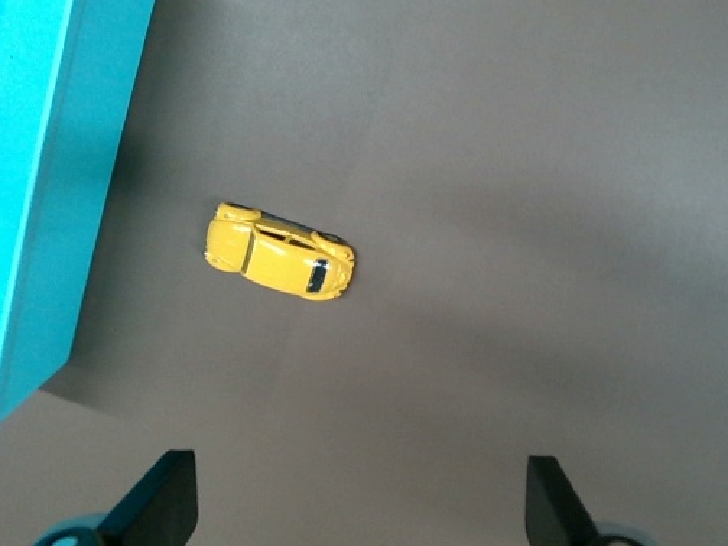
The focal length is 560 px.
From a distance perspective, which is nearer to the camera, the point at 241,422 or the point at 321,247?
the point at 321,247

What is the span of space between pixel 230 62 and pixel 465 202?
0.187m

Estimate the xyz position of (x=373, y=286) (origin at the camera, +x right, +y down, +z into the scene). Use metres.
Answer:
(0.008, 0.010, 0.417)

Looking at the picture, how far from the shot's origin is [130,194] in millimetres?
417

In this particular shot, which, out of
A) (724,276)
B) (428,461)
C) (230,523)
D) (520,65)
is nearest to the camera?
(520,65)

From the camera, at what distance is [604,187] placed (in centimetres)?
37.9

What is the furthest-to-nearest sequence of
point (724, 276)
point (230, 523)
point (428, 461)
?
point (230, 523)
point (428, 461)
point (724, 276)

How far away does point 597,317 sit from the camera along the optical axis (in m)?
0.405

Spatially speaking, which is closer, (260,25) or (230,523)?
(260,25)

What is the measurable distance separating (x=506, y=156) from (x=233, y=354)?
0.254 m

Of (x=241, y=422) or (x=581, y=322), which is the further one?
(x=241, y=422)

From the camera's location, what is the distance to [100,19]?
321 mm

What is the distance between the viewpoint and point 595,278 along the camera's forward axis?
39.7 centimetres

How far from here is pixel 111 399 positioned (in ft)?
1.530

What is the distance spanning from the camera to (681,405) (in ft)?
1.369

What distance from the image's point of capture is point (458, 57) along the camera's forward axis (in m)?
0.366

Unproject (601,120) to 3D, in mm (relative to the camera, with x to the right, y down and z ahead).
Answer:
(160, -103, 367)

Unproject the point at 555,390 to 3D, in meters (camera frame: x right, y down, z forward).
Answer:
(0.149, 0.091, 0.425)

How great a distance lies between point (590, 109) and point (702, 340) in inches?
7.60

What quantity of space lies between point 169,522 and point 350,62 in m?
0.313

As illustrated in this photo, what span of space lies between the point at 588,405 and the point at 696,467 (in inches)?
4.20

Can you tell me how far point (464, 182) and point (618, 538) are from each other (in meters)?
0.307

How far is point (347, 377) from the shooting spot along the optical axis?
0.440m
